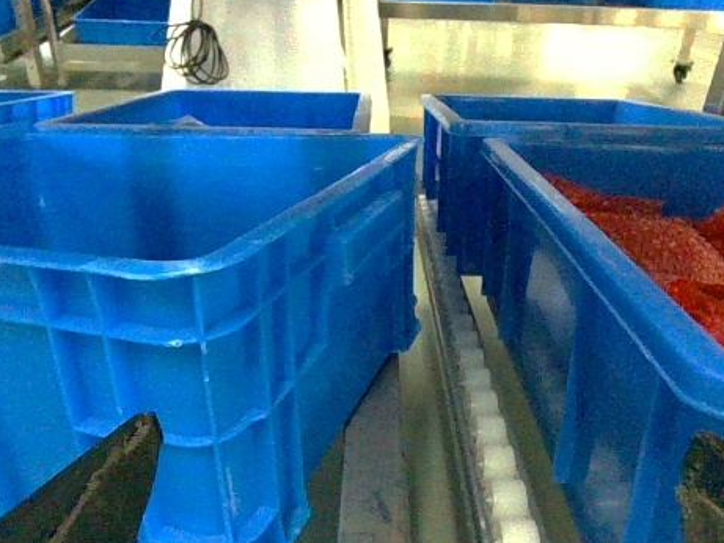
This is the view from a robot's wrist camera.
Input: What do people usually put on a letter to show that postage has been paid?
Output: A stamp
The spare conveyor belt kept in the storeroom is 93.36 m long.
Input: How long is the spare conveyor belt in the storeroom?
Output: The spare conveyor belt is 93.36 m long.
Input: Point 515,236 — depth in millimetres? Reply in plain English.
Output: 517mm.
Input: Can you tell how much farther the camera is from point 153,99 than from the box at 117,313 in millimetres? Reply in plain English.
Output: The gap is 727mm.
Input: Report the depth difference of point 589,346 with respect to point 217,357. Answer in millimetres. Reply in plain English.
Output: It's 91mm farther away.
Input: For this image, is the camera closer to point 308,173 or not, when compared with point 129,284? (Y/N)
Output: N
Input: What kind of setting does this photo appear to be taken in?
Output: It appears to be an industrial or warehouse setting with a roller conveyor.
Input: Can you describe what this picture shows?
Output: Several blue plastic bins stand in two rows beside a strip of pale rollers, and a bin on the right holds reddish items.
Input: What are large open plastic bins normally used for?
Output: They are normally used for holding, sorting and moving goods.
